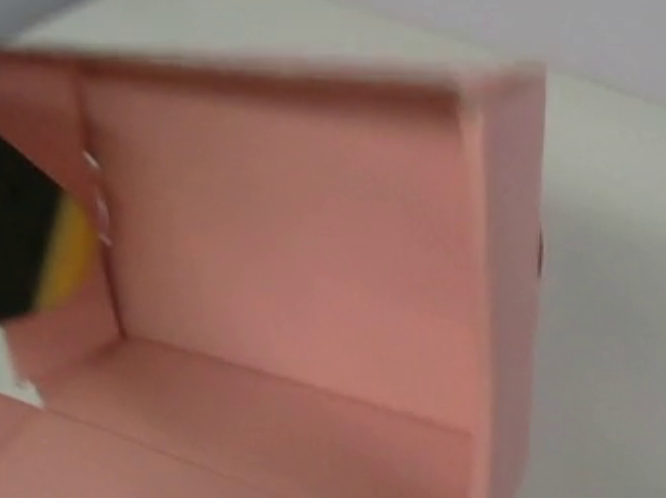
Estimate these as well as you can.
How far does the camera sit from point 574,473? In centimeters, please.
33.6
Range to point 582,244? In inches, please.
17.3
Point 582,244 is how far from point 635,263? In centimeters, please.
3.1
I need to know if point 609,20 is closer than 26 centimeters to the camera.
No
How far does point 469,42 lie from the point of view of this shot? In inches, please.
24.0
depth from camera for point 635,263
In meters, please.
0.423
